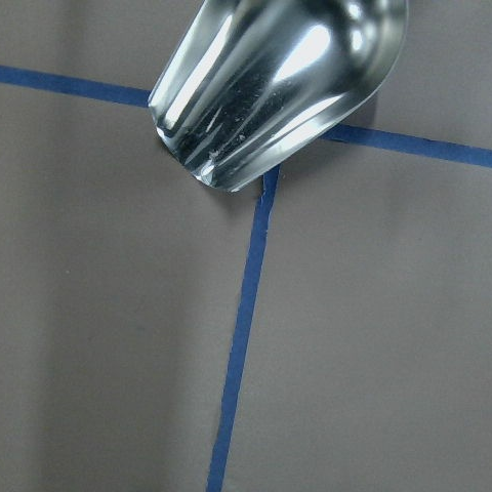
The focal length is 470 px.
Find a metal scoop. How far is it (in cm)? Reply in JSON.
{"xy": [272, 88], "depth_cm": 26.1}
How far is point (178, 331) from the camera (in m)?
0.301
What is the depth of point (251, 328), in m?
0.300
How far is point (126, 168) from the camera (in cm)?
29.0
